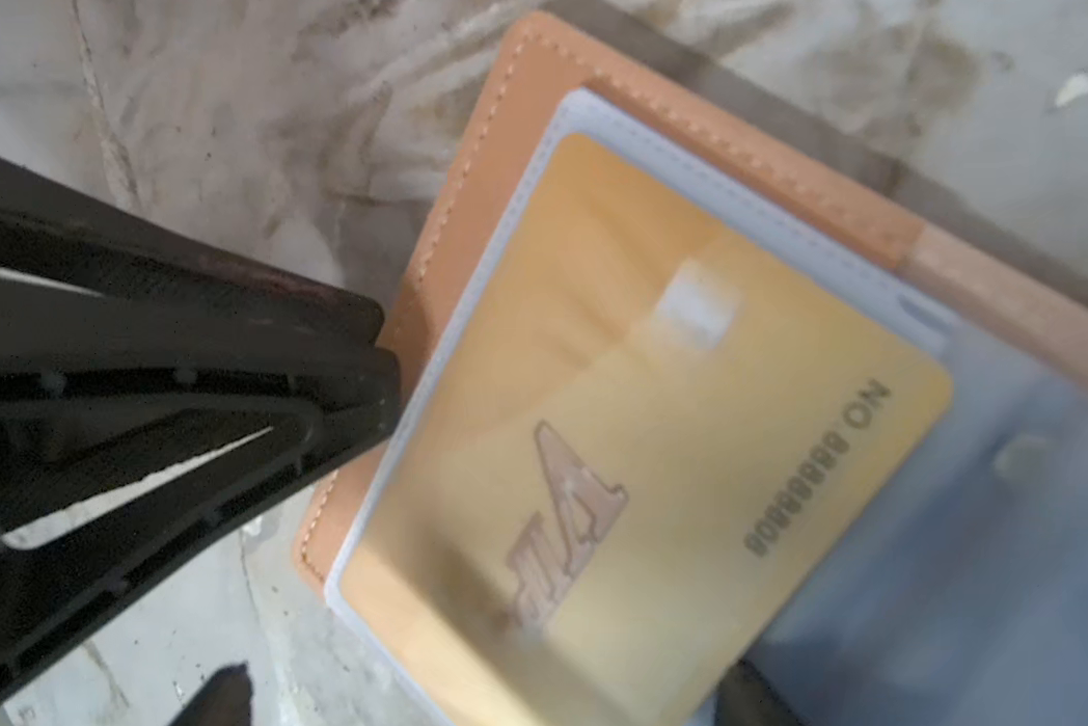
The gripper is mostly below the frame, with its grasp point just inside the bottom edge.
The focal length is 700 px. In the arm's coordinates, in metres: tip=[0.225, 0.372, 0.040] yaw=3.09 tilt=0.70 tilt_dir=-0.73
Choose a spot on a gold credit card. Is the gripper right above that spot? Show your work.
Gold credit card: pixel (674, 415)
Where the gripper would land: (526, 667)
Error right in the picture ≈ 0.022 m
Error up in the picture ≈ 0.037 m
Picture right, in the arm's axes = (cos(yaw), sin(yaw)) = (cos(3.09), sin(3.09)) = (-0.999, 0.052)
Picture up, in the arm's axes = (-sin(yaw), cos(yaw)) = (-0.052, -0.999)
Move = error right · picture right + error up · picture up = 0.022 · (-0.999, 0.052) + 0.037 · (-0.052, -0.999) = (-0.024, -0.036) m
Target = tip + move = (0.225, 0.372) + (-0.024, -0.036) = (0.201, 0.336) m
Distance to move = √((-0.024)² + (-0.036)²) = 0.043 m
Lined up (within 0.02 m)? 0.043 ≥ 0.02, so no
